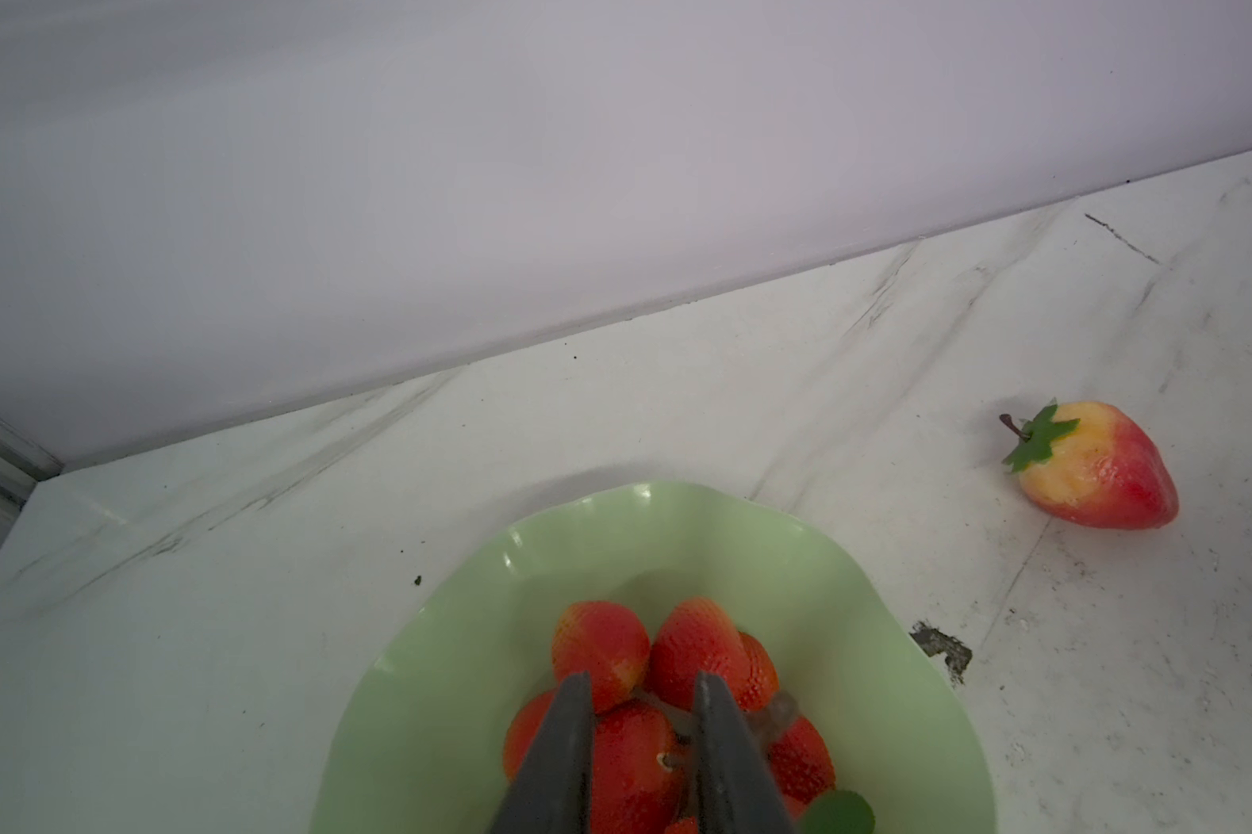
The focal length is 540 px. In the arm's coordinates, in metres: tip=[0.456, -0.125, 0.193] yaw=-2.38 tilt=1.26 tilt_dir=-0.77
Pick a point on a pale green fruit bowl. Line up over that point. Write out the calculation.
Pale green fruit bowl: at (652, 543)
Going straight down, the gripper lands at: (685, 830)
Gap right in the image ≈ -0.010 m
Gap up in the image ≈ 0.104 m
Image right, in the arm's axes = (cos(yaw), sin(yaw)) = (cos(-2.38), sin(-2.38)) = (-0.724, -0.690)
Image up, in the arm's axes = (-sin(yaw), cos(yaw)) = (0.690, -0.724)
Move = gap right × image right + gap up × image up = -0.010 × (-0.724, -0.690) + 0.104 × (0.690, -0.724) = (0.079, -0.068) m
New position = tip + move = (0.456, -0.125) + (0.079, -0.068) = (0.535, -0.193) m
Distance to move = √(0.079² + (-0.068)²) = 0.104 m
Lined up to begin with (within 0.02 m)? 0.104 ≥ 0.02, so no
